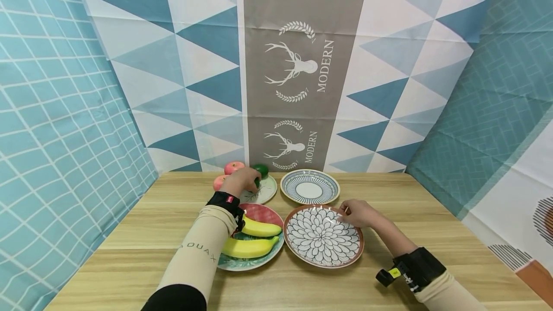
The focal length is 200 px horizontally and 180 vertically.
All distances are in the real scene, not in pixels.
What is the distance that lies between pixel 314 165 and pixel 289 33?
0.50 m

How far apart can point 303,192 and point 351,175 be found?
0.24m

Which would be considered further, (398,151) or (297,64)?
(398,151)

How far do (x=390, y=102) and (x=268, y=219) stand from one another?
561 mm

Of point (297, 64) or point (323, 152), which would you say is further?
point (323, 152)

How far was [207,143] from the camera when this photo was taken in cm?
72.4

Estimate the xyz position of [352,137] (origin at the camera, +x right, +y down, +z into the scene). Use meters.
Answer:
(0.262, -0.072, 0.734)

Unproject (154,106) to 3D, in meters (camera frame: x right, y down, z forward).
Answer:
(-0.400, -0.170, 0.636)

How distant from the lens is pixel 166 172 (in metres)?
0.78

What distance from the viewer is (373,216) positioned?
17.86 inches

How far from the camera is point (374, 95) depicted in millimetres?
636

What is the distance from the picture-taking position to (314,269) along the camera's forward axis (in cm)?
46.3

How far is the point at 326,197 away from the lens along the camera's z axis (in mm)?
664

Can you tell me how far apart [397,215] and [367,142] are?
29.1cm

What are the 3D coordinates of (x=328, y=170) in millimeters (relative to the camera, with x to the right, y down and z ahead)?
(192, 70, 821)

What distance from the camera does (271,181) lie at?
74.4cm

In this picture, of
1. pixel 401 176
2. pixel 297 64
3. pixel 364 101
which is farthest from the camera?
pixel 401 176

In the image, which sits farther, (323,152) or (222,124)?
(323,152)

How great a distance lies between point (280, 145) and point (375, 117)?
1.131 feet

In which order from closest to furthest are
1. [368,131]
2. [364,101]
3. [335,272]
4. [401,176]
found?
[335,272] → [364,101] → [368,131] → [401,176]

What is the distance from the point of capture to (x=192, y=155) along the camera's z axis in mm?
874

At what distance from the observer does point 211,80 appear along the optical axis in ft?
1.97

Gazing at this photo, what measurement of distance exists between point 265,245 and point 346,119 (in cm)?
50.1
